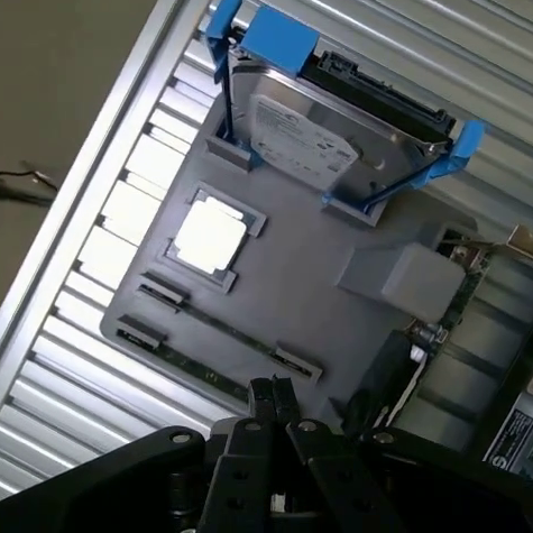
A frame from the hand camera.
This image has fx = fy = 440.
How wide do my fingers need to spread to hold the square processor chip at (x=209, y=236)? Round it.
4 centimeters

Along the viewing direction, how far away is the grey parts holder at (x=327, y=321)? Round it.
33 centimeters

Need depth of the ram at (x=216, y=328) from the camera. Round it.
32 centimeters

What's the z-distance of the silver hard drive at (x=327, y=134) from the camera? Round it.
21 centimeters

